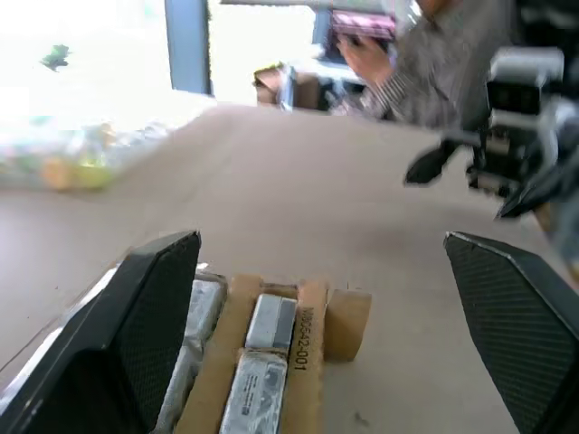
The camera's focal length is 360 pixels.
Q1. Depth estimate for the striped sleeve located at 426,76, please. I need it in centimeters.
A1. 93 cm or so.

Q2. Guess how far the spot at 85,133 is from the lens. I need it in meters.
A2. Roughly 0.37 m.

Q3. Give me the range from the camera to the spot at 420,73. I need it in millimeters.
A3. 937 mm, roughly.

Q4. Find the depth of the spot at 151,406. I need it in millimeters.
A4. Roughly 69 mm from the viewpoint.

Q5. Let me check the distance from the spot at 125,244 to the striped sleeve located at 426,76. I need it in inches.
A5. Roughly 35 in in a straight line.

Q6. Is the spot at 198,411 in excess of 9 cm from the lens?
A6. yes

